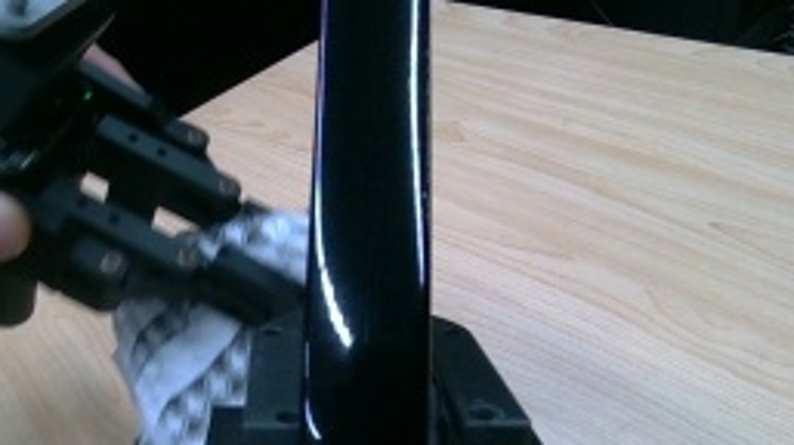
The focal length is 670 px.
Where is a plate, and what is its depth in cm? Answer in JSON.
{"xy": [366, 183], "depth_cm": 8.1}
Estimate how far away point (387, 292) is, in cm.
7.9
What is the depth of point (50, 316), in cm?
43.3
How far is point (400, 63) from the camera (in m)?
0.083
